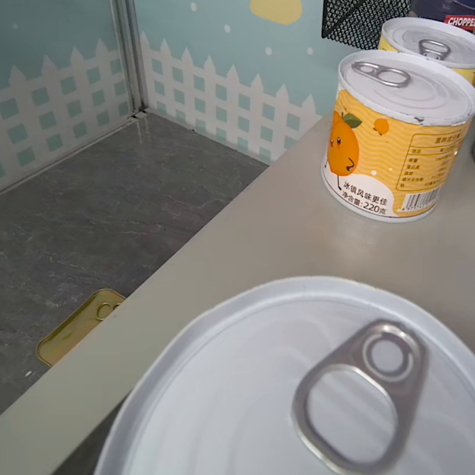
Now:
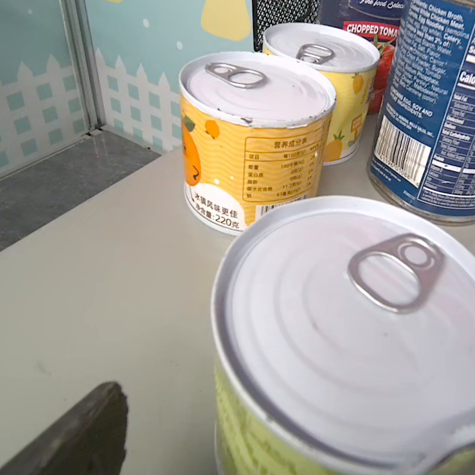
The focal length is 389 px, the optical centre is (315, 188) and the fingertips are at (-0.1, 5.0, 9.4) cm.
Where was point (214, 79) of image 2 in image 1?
[365, 78]
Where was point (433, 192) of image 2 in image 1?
out of view
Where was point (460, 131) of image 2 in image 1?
out of view
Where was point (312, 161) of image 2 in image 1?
[454, 153]
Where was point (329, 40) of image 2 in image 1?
[440, 35]
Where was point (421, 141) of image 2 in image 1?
out of view
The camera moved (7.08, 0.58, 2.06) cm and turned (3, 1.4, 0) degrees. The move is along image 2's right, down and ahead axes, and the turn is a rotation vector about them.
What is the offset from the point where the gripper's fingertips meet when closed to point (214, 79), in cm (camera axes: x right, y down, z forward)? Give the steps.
Same point in image 1: (365, 78)
Lens distortion: small
With the camera's turn undone = (365, 78) rotated by (-3, -1.4, 0) degrees = (355, 100)
Shift in x = 355 − 214 = 141 px
Pixels from centre = 355 − 315 = 40 px
Depth = (focal length × move right − pixels from centre × move ahead) / shift = (389 × 7.08 − 40 × 2.06) / 141 = (2754.12 − 82.4) / 141 = 2671.72 / 141 = 18.9 cm
Right of the camera ≈ -4.9 cm
Down from the camera ≈ -4.9 cm
Offset = (right, down, depth) − fingertips = (-4.9, -4.9, 18.9) − (-0.1, 5.0, 9.4) = (-4.8, -9.9, 9.5) cm
Between the fingers? no
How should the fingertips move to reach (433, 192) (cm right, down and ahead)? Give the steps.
Same point in image 1: out of view, so can't triangulate
Depth ≈ 21.3 cm
Right of the camera = (x − centre x) × depth / focal length = (433 − 315) × 21.3 / 389 = 6.5 cm
Down from the camera = (y − centre y) × depth / focal length = (192 − 188) × 21.3 / 389 = 0.2 cm
Offset = (right, down, depth) − fingertips = (6.5, 0.2, 21.3) − (-0.1, 5.0, 9.4) = (6.6, -4.8, 11.9) cm
Between the fingers? no
